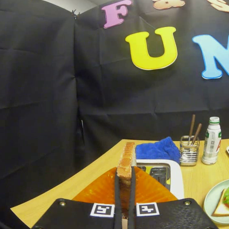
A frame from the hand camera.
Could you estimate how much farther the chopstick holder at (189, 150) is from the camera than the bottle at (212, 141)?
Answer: around 6.6 centimetres
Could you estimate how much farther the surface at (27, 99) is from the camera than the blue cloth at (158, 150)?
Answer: around 13.3 centimetres
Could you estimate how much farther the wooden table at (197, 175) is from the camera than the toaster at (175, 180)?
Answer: around 17.4 centimetres
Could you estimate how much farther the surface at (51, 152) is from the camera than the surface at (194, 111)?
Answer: around 15.0 centimetres
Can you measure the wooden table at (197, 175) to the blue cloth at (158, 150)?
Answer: around 20.0 centimetres
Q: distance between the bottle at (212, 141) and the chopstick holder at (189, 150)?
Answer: around 10.1 centimetres
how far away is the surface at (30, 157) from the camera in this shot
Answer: around 61.9 centimetres
